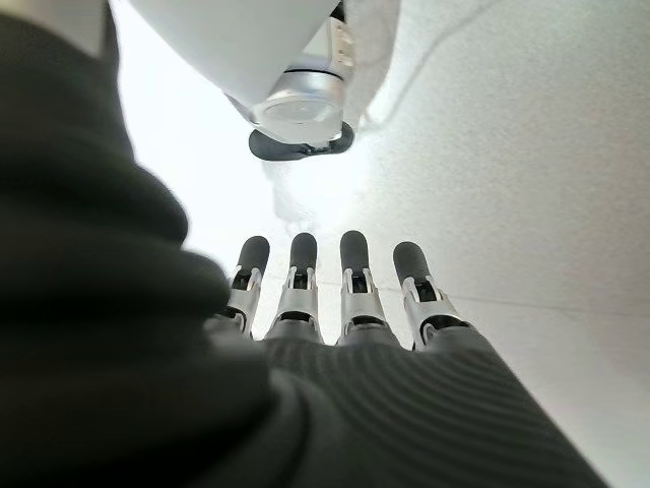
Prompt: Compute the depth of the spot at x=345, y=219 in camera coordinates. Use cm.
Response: About 50.8 cm.

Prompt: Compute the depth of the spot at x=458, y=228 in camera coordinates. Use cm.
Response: About 49.7 cm.

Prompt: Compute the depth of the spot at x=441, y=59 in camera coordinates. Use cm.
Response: About 42.9 cm.

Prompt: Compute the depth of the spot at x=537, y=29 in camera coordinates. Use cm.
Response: About 40.8 cm.

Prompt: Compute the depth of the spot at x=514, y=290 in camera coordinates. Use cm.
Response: About 52.2 cm.

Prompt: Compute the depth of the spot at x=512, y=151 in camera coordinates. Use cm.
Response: About 45.6 cm.

